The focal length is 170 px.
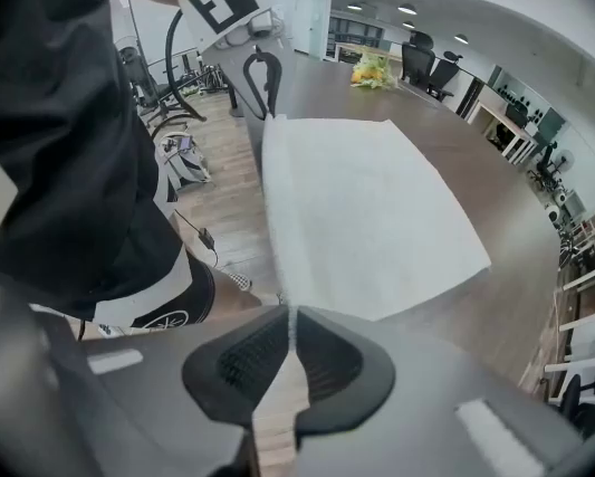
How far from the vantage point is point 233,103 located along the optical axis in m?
1.67

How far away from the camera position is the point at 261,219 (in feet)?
3.41

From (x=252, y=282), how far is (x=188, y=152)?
0.92 metres

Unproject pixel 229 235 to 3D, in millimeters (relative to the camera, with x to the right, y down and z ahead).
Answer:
(-416, -16, 986)

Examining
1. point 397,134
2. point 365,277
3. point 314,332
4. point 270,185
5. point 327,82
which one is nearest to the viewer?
point 314,332

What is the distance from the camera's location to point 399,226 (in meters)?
0.15

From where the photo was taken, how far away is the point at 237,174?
3.932ft

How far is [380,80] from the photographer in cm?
37.7

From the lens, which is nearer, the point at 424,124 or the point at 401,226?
the point at 401,226

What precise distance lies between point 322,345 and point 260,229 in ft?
3.15

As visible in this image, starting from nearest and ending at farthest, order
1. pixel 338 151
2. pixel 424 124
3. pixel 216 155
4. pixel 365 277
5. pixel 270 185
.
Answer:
pixel 365 277, pixel 270 185, pixel 338 151, pixel 424 124, pixel 216 155

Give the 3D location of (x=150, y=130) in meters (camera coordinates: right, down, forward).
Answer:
(-1.990, -1.405, 1.539)

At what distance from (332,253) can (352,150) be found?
14.8 centimetres

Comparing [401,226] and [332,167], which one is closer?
[401,226]

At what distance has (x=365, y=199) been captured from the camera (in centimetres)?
16.2

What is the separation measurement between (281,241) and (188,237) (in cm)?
107.2

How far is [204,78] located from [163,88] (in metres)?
1.13

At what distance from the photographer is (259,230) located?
1007mm

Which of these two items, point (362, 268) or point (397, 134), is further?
point (397, 134)

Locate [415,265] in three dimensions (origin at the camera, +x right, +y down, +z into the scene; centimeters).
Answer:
(11.2, 2.7, 14.1)

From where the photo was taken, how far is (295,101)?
0.957 feet

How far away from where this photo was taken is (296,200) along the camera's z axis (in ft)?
0.51

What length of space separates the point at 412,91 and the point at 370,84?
0.842ft
